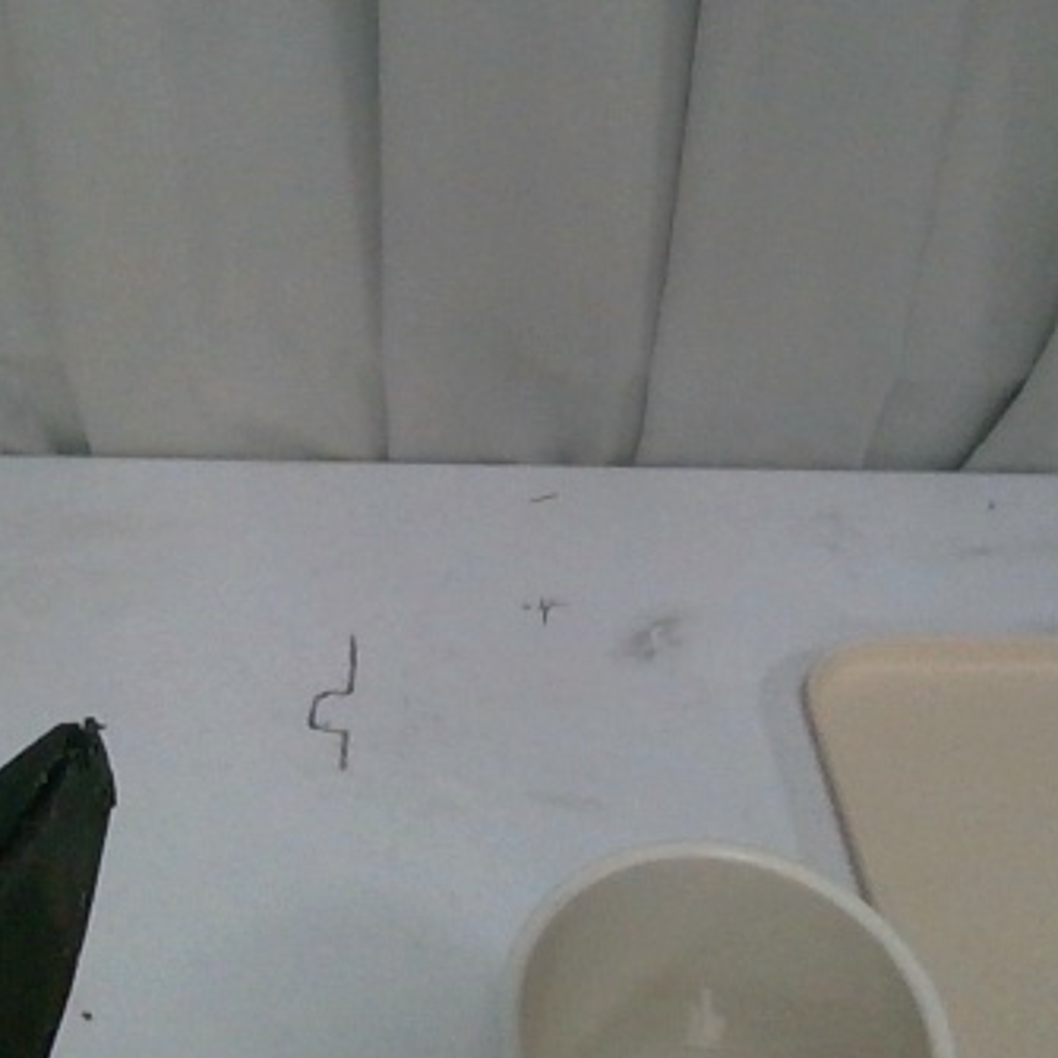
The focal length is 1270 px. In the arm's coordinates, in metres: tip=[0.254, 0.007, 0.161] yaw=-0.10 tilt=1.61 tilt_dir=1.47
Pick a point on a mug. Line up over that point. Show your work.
Mug: at (734, 1034)
Spot straight below the gripper: below the picture
Error right in the picture ≈ 0.067 m
Error up in the picture ≈ 0.143 m
Picture right, in the arm's axes = (cos(yaw), sin(yaw)) = (cos(-0.10), sin(-0.10)) = (0.995, -0.100)
Picture up, in the arm's axes = (-sin(yaw), cos(yaw)) = (0.100, 0.995)
Move = error right · picture right + error up · picture up = 0.067 · (0.995, -0.100) + 0.143 · (0.100, 0.995) = (0.081, 0.136) m
Goal = tip + move = (0.254, 0.007) + (0.081, 0.136) = (0.335, 0.143) m
Distance to move = √(0.081² + 0.136²) = 0.158 m
Already lined up (within 0.02 m)? 0.158 ≥ 0.02, so no
